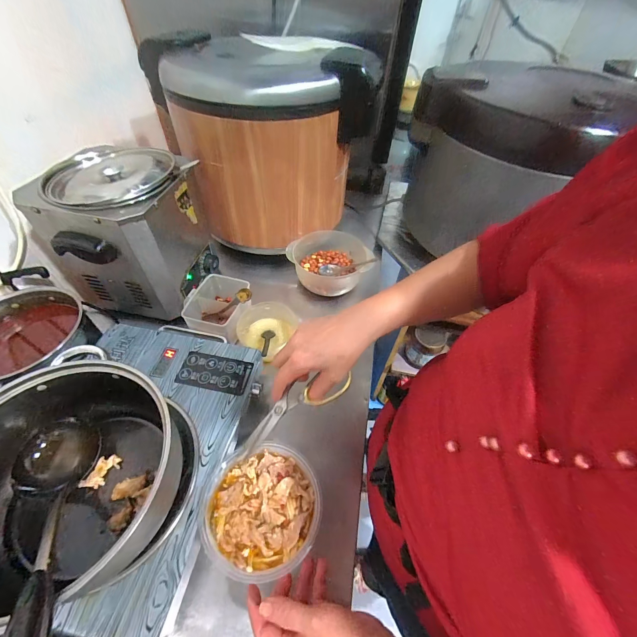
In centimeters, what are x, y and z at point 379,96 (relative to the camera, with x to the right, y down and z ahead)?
(11.9, -43.4, 59.3)

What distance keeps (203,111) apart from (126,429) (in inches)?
20.35

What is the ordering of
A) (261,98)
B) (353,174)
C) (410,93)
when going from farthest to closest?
(410,93) > (353,174) > (261,98)

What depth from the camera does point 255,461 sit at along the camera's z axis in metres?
0.409

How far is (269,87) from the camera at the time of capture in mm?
482

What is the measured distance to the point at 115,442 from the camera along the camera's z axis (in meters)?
0.408

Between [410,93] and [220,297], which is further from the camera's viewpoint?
[410,93]

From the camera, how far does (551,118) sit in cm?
50.5

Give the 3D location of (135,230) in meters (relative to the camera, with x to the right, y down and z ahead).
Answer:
(-0.275, -0.133, 0.455)

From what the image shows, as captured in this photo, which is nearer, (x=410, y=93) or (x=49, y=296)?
(x=49, y=296)

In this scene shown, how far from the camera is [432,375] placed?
1.049 feet

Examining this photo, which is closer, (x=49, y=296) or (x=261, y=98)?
(x=261, y=98)

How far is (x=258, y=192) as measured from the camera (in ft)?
2.040

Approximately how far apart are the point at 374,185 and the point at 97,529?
1.090 m

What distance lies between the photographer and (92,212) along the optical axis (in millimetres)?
444

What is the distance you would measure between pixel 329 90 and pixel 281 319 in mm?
418

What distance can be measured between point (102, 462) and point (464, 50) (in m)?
2.365

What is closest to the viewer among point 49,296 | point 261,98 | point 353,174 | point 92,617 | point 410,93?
point 92,617

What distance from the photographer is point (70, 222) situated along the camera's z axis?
455 mm

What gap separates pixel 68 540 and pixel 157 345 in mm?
271

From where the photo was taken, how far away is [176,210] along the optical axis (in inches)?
21.24

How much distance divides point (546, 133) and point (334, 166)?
1.239 feet

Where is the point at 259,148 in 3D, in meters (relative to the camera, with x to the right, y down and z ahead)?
(-0.104, -0.299, 0.533)
